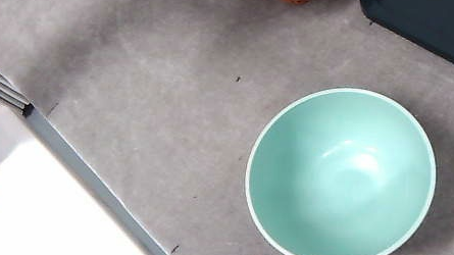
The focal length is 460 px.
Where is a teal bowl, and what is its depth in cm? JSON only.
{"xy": [341, 176], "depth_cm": 34.0}
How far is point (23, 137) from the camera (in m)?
0.489
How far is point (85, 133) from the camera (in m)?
0.457
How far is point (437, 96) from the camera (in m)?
0.341
